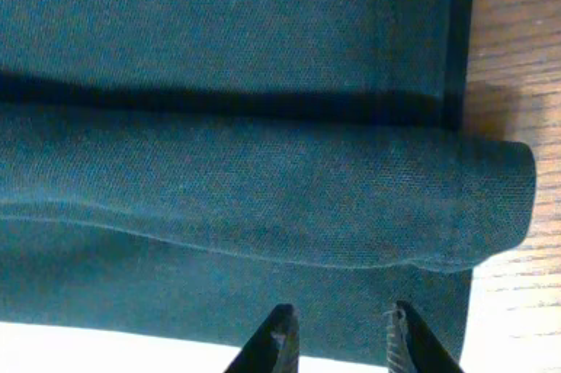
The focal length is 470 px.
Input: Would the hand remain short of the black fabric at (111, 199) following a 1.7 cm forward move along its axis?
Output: Yes.
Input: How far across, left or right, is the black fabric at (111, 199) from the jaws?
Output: 6.5 cm to the left.
